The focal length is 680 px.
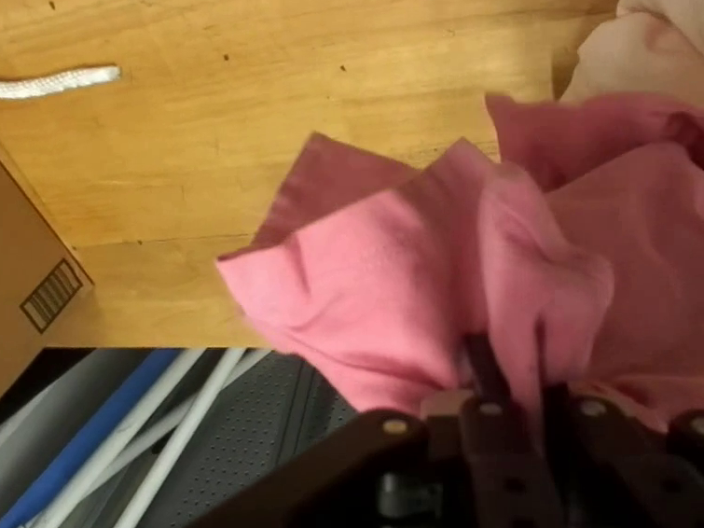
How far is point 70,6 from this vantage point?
1.779 ft

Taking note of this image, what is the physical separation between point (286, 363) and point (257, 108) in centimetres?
90.1

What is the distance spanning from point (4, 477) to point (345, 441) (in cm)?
152.3

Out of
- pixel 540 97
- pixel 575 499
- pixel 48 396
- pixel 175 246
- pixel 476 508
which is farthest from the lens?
pixel 48 396

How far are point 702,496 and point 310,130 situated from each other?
19.13 inches

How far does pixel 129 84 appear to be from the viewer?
573mm

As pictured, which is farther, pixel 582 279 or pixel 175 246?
pixel 175 246

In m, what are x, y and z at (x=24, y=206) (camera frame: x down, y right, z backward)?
(-0.056, -0.323, -0.693)

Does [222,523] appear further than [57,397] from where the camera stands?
No

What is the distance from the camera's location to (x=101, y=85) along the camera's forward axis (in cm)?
58.1

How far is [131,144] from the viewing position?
24.19 inches

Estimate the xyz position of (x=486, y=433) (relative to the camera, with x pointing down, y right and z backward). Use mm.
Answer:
(29, 23, -117)

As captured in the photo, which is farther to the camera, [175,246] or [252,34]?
[175,246]

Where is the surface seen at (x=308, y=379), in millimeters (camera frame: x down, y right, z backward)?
(227, -85, -1341)

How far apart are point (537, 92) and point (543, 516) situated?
1.407ft

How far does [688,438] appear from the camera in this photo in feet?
0.377

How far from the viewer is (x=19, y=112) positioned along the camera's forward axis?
62.7cm

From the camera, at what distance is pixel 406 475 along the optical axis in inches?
4.58

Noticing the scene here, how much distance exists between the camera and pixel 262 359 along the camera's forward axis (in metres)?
1.444

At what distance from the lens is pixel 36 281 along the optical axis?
696 millimetres

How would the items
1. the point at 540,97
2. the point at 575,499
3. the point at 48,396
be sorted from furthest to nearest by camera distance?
the point at 48,396 → the point at 540,97 → the point at 575,499

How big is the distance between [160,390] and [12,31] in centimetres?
76.6

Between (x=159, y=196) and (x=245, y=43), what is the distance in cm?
19.0
